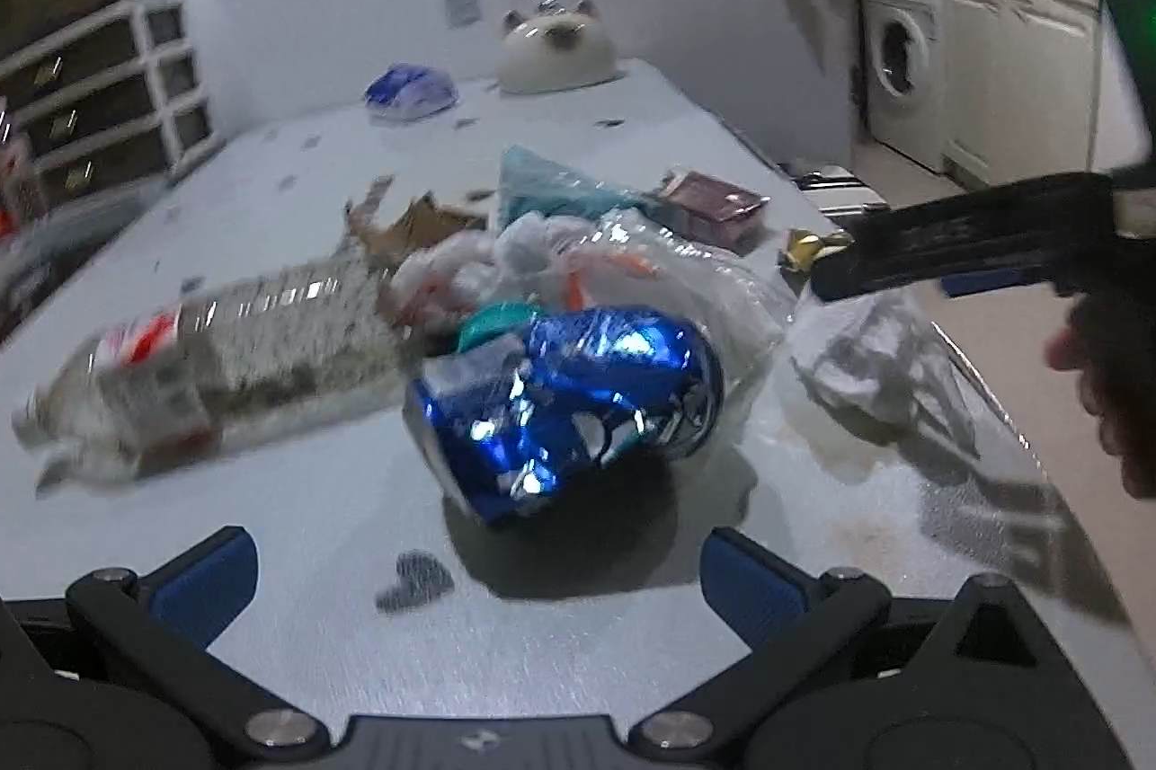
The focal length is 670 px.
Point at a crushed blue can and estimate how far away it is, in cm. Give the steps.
Location: (542, 404)
Endpoints: (425, 456), (711, 349)
Apparent size = √((711 − 425)² + (456 − 349)²) = 305 px
Actual size ≈ 10.4 cm
Depth = focal length × actual size ÷ apparent size = 670 × 10.4 ÷ 305 = 22.8 cm
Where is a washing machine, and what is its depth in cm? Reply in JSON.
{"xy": [907, 101], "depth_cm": 228.1}
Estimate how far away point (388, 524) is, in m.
0.26
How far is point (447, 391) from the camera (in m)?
0.23
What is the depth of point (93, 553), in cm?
27.3
